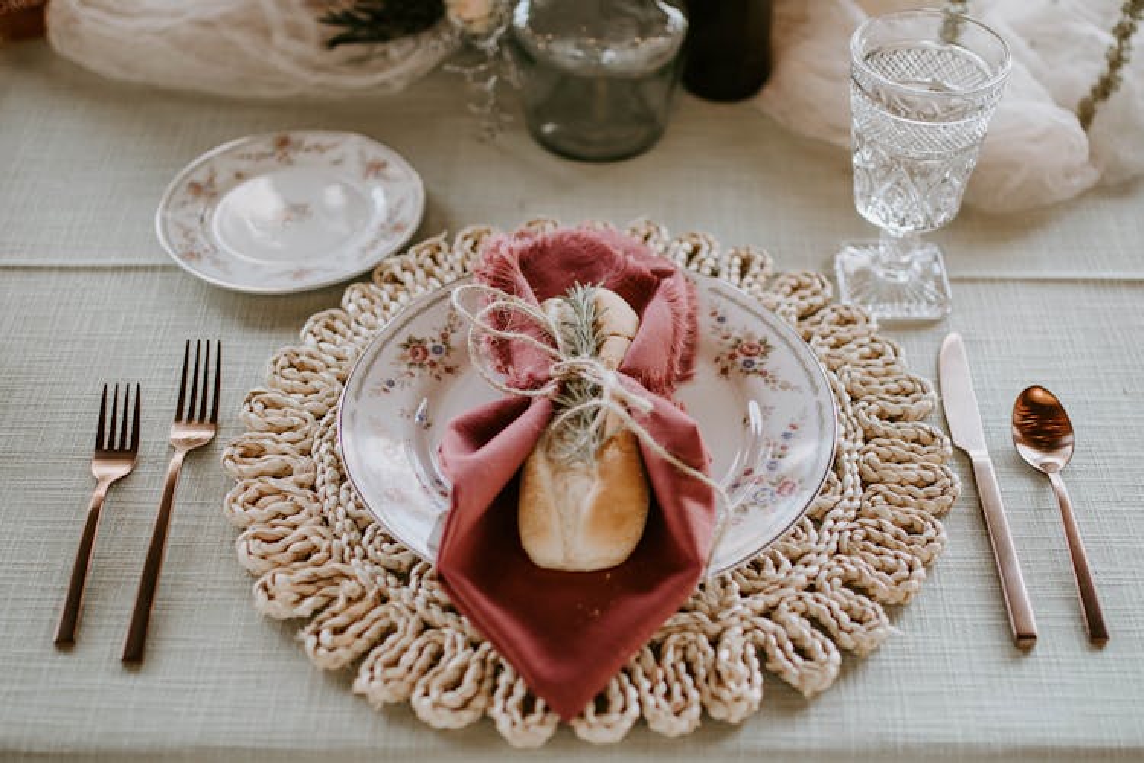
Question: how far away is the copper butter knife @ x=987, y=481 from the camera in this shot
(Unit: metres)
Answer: The copper butter knife @ x=987, y=481 sits about 0.832 metres away.

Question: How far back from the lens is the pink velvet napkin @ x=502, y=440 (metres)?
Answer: Roughly 0.775 metres from the viewpoint.

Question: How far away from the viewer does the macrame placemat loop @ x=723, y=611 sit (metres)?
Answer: Maybe 0.771 metres.

